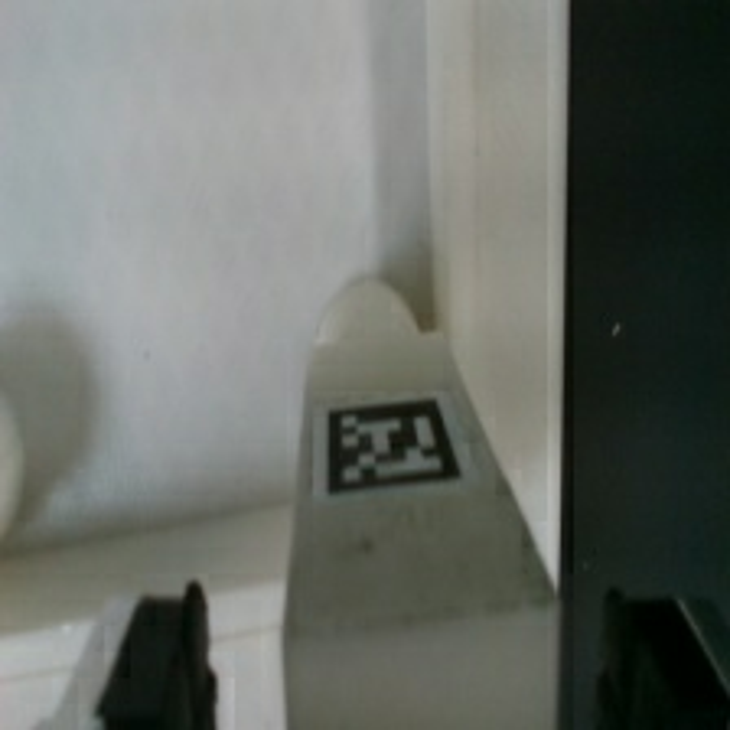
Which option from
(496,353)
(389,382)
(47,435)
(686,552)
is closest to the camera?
(389,382)

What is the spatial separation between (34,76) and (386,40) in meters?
0.089

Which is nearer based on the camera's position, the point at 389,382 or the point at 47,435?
the point at 389,382

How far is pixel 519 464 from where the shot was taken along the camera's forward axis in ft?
0.421

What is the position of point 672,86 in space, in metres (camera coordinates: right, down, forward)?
(0.084, -0.043, 0.144)

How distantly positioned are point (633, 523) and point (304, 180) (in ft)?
0.392

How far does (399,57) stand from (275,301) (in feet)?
0.163

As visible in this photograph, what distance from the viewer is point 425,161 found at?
14.0 cm

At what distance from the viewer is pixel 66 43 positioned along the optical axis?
0.423 ft

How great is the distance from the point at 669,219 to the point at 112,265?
156 mm

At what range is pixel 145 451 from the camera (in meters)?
0.147

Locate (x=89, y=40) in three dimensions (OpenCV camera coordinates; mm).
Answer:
(-70, -45, 129)

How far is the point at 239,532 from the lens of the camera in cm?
14.5

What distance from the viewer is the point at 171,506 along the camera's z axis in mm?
150

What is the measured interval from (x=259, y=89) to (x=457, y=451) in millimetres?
82

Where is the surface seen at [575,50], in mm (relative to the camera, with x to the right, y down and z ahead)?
(55, -47, 140)

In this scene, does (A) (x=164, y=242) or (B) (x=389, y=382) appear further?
(A) (x=164, y=242)

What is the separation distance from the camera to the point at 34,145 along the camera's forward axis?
0.132 m

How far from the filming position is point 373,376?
0.346ft

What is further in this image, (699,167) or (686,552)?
(686,552)

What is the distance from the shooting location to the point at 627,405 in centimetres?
15.8

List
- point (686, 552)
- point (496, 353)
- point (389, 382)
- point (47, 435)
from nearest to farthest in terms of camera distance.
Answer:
point (389, 382) < point (496, 353) < point (47, 435) < point (686, 552)

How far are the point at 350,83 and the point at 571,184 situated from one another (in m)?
0.064
